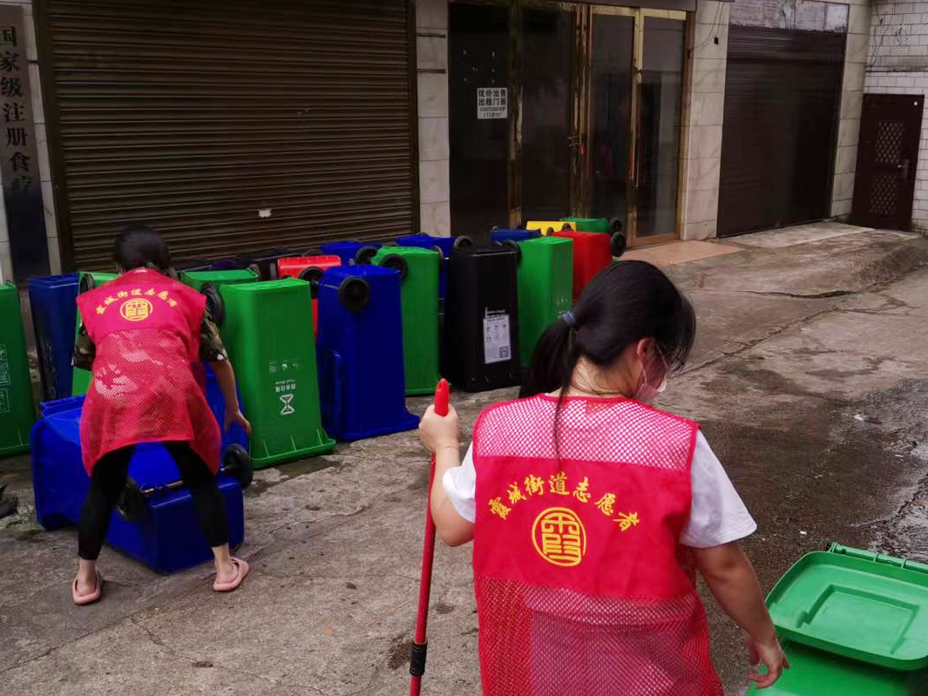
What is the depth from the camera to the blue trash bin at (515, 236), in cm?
781.2
